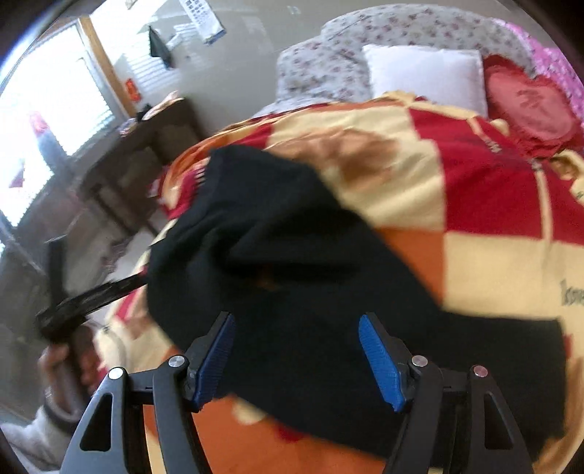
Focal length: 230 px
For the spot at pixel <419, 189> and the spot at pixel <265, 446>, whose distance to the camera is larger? spot at pixel <419, 189>
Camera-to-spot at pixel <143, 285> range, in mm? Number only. 263
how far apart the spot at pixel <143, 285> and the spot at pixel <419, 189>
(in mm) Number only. 362
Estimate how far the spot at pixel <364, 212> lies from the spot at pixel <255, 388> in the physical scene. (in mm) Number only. 201
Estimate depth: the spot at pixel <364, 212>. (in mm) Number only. 231
